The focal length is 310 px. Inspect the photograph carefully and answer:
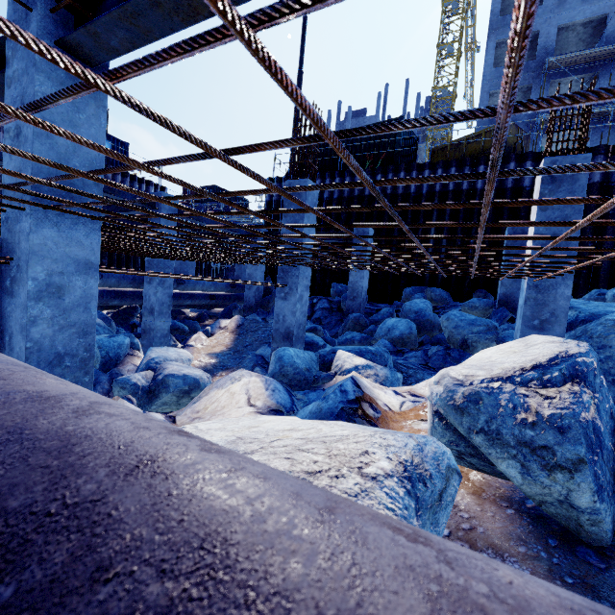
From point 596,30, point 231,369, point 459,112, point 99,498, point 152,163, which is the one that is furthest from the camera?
point 596,30

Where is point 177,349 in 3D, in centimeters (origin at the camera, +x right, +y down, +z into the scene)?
(-285, 91, 672)

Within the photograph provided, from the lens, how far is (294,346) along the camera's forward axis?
24.3 ft

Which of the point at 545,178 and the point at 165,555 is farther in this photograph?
the point at 545,178

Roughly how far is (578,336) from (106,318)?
488 inches

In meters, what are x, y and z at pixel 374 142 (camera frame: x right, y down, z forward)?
(3.26, -8.06, 15.03)

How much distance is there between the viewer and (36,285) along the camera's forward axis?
2861 millimetres

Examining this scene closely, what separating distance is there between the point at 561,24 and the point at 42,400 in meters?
36.8

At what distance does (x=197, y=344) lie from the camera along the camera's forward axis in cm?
1070

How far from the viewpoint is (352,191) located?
14.5 m

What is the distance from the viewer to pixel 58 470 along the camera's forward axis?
50 cm

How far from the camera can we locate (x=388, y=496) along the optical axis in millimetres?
693

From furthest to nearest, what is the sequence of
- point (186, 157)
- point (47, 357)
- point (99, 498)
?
1. point (47, 357)
2. point (186, 157)
3. point (99, 498)

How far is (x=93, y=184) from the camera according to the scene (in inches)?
125

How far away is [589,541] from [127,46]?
4.64 meters

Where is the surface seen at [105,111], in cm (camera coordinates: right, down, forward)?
(-211, -204, 320)

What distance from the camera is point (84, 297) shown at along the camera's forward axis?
322 cm

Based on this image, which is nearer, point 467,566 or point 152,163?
point 467,566

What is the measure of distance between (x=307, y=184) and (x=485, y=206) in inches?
243

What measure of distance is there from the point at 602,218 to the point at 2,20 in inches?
576

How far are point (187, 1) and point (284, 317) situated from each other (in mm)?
5742

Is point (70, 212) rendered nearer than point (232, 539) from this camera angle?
No

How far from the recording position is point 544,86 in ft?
72.9
